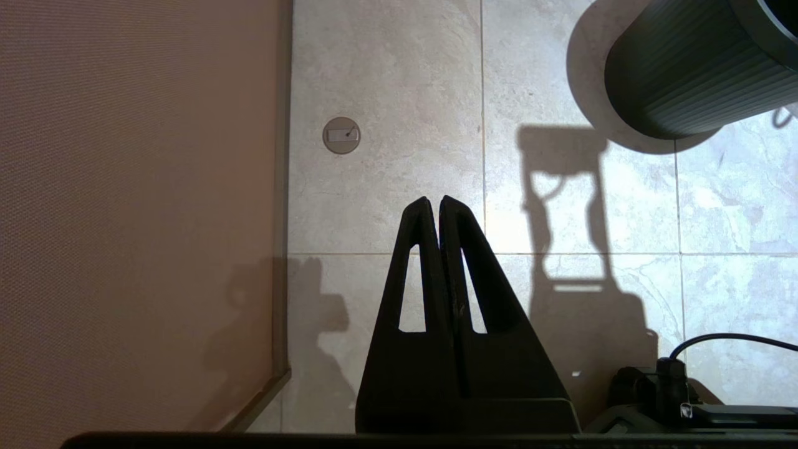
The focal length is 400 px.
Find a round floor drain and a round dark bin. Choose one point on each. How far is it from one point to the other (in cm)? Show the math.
Round floor drain: at (341, 130), depth ≈ 63.0 cm
Round dark bin: at (702, 69), depth ≈ 44.1 cm
Gap across the image ≈ 42.6 cm
Depth gap = 63.0 - 44.1 = 18.9 cm
Distance = sqrt(gap across the image^2 + depth gap^2) = sqrt(42.6^2 + 18.9^2) = 46.6 cm
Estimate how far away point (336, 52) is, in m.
0.639
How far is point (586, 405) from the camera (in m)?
0.599
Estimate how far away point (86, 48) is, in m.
0.252
